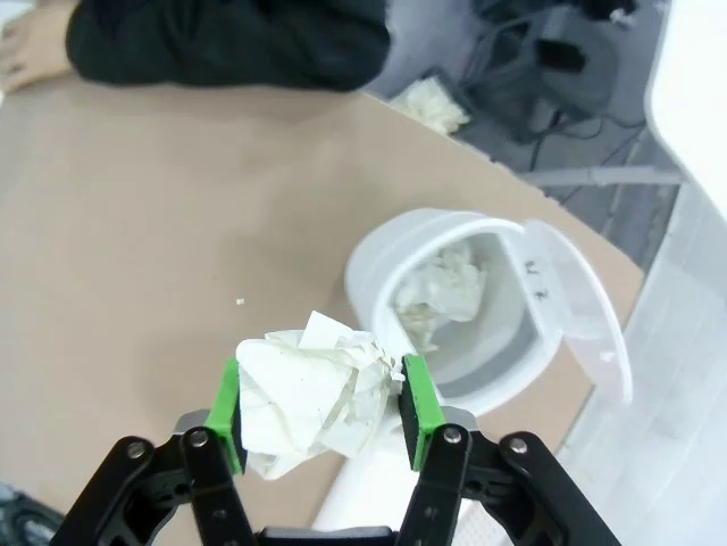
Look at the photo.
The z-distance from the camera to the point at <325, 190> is 35.8 centimeters.
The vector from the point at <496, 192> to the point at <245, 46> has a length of 26.7 centimeters.
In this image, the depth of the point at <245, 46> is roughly 26.9 centimeters.
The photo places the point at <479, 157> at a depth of 37.6 centimeters.
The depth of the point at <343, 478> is 41.5 centimeters.
